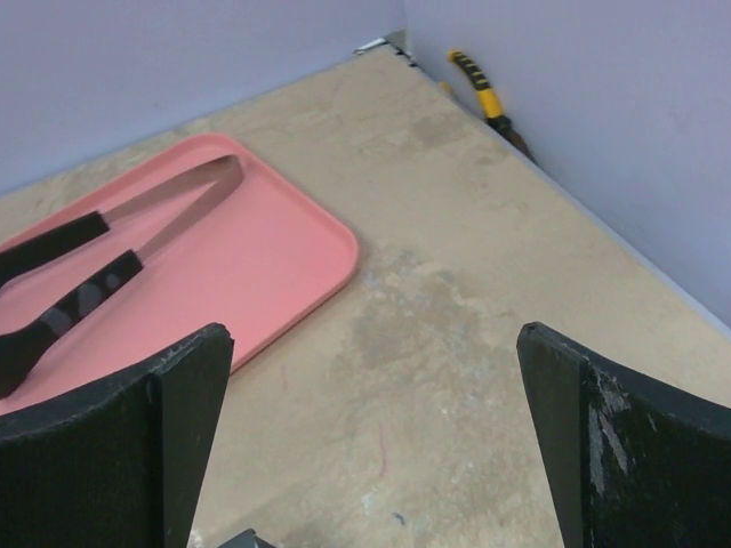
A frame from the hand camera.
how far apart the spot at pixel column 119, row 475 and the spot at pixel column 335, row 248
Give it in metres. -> roughly 0.264 m
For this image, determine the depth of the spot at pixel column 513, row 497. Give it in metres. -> roughly 0.234 m
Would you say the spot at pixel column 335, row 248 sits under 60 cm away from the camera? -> yes
